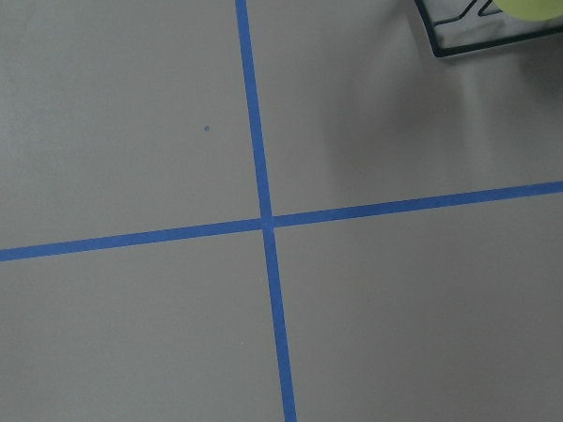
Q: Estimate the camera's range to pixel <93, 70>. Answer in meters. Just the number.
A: 0.406
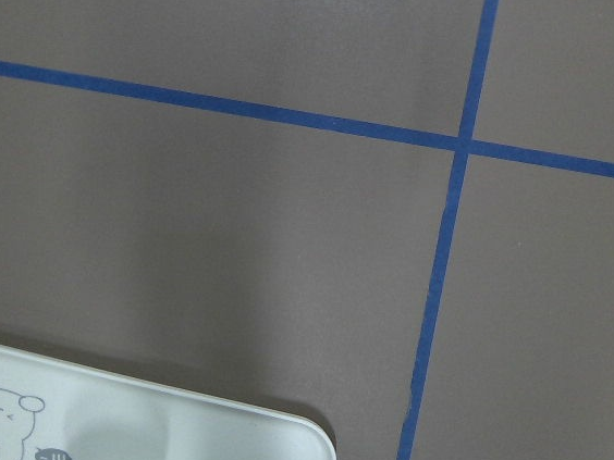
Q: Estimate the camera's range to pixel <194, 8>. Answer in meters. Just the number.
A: 0.351
